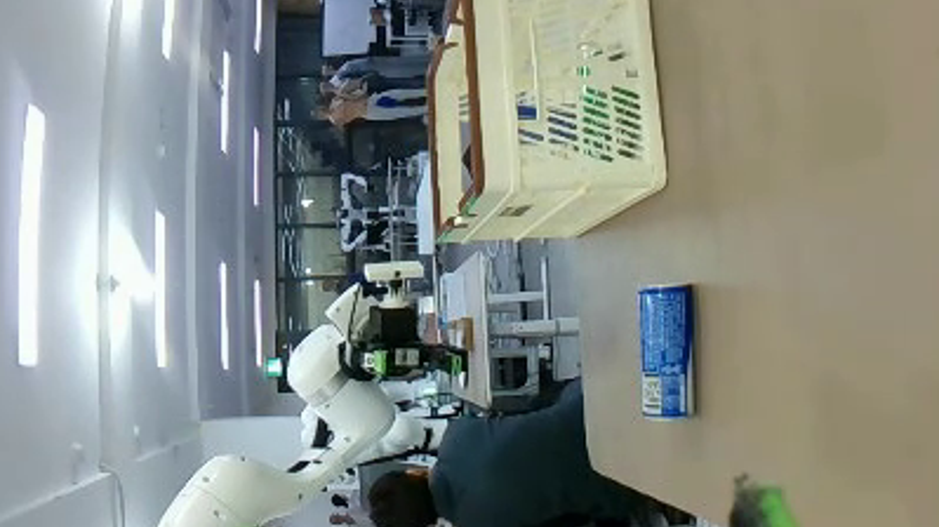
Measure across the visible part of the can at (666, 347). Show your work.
Real size ≈ 13.1 cm
Edges: (666, 288), (666, 419)
Size in the image = 419 − 288 = 131 px
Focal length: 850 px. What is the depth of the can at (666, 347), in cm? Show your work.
Depth = focal length × real size ÷ size in the image = 850 × 13.1 ÷ 131 = 85.0 cm
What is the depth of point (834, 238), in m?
0.575
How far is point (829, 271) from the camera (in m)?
0.585
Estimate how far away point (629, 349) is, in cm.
103.6
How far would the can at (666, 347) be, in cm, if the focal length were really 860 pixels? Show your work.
Depth = focal length × real size ÷ size in the image = 860 × 13.1 ÷ 131 = 86.0 cm
